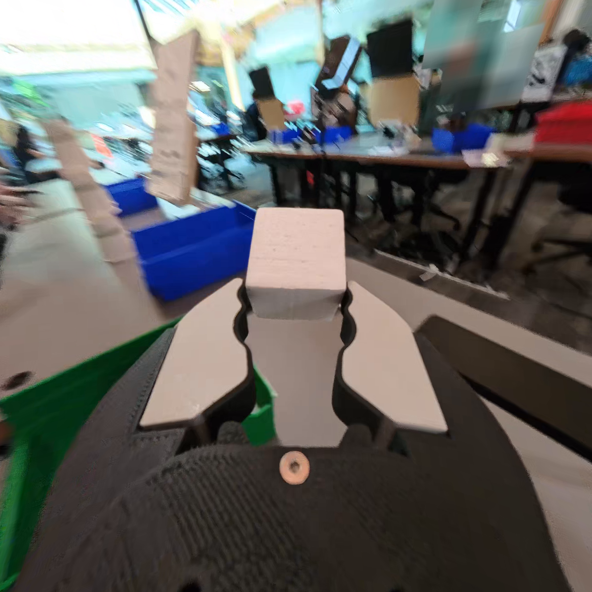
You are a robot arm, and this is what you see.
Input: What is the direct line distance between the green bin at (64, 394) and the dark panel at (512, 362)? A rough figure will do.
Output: 0.65 meters
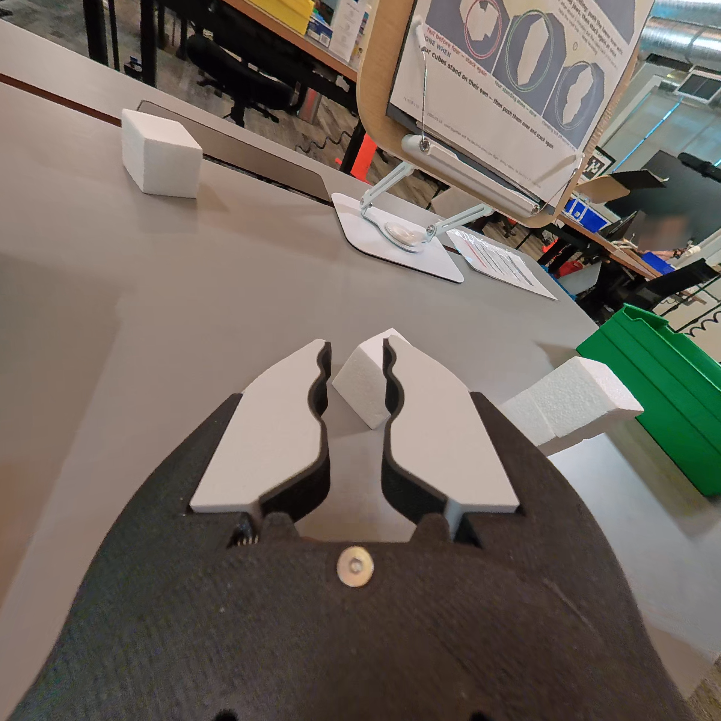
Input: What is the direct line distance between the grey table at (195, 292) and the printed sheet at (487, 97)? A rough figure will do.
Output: 0.36 meters
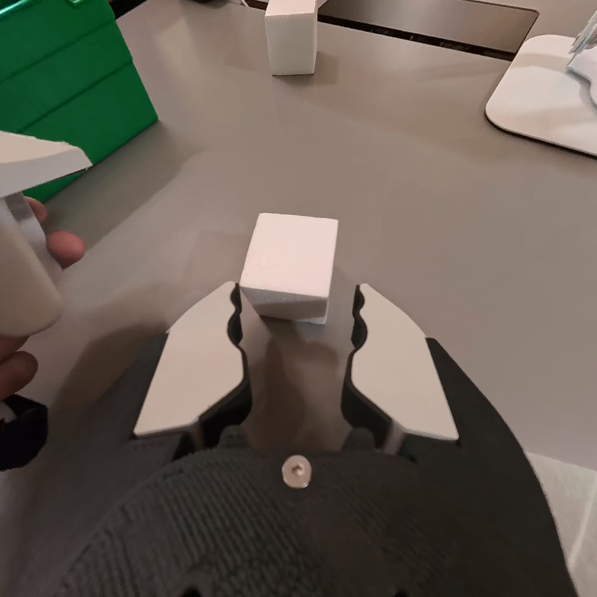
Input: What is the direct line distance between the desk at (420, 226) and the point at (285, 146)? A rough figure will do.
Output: 0.15 meters
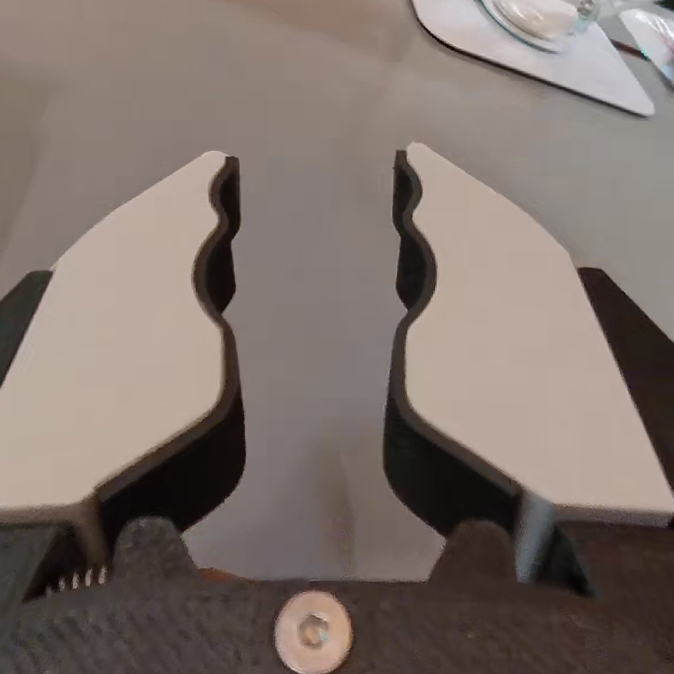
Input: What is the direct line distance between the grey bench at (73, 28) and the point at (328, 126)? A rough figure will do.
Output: 0.13 meters
